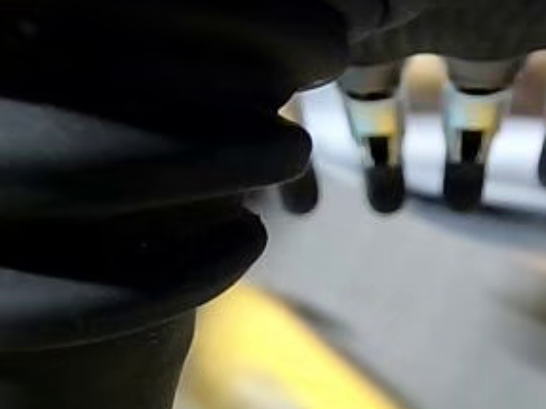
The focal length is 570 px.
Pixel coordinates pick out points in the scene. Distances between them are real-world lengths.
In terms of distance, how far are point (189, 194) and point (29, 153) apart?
1.5 centimetres

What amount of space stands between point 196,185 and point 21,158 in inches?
0.61

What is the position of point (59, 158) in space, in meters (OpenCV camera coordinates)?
(-0.018, -0.004, 0.055)

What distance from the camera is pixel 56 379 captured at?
6.9cm

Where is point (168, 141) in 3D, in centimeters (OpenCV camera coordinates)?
(-0.9, -0.6, 5.9)

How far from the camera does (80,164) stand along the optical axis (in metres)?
0.055

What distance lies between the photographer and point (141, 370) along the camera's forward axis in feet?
0.244

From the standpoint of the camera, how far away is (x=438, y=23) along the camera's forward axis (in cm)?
9.5

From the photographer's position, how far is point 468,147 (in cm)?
15.9

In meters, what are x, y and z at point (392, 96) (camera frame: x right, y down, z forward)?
(0.031, -0.027, 0.146)

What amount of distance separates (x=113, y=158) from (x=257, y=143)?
1.6cm

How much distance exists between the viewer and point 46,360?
6.7 cm

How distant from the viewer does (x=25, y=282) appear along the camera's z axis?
2.35 inches

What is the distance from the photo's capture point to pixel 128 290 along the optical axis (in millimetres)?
63

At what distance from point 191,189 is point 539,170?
0.128m

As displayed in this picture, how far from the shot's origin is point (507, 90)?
0.436 ft
